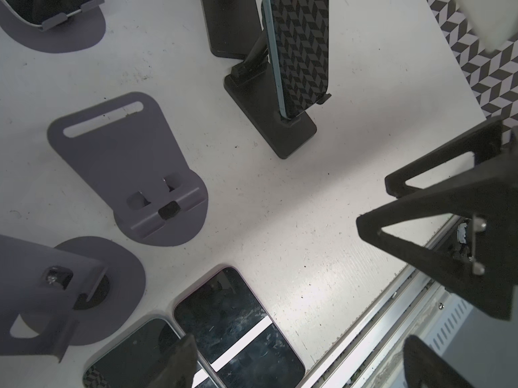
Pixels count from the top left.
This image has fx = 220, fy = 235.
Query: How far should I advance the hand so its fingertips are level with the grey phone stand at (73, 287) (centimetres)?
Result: 5.0 centimetres
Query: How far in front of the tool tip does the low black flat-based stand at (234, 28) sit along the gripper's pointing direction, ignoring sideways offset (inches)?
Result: 12.0 inches
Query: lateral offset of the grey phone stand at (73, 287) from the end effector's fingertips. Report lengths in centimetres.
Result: Left by 14.4 centimetres
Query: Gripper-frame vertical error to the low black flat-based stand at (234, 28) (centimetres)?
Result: Up by 16.0 centimetres
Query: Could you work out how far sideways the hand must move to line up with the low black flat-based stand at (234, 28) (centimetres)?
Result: Left by 7.4 centimetres
